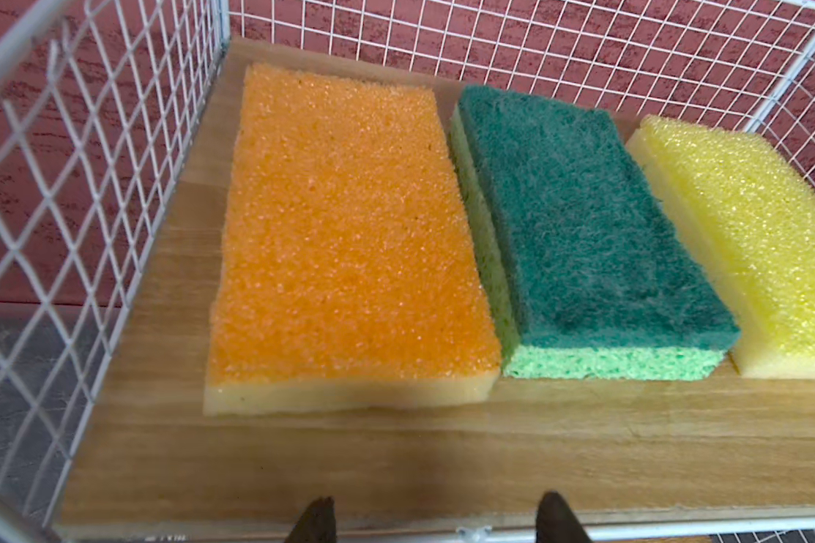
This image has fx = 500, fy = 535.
If you sort the green sponge at x=583, y=229 and the yellow sponge at x=779, y=252 by negative x ascending, which is at index 0, the yellow sponge at x=779, y=252 or the green sponge at x=583, y=229?
=> the yellow sponge
Dragging the mouse pointer from the orange sponge at x=347, y=246 to the green sponge at x=583, y=229 in this image, which way would it move, right or left?
=> right
If this photo were rotated 90 degrees clockwise, would the orange sponge at x=347, y=246 be above or below the yellow sponge at x=779, y=252?
=> above
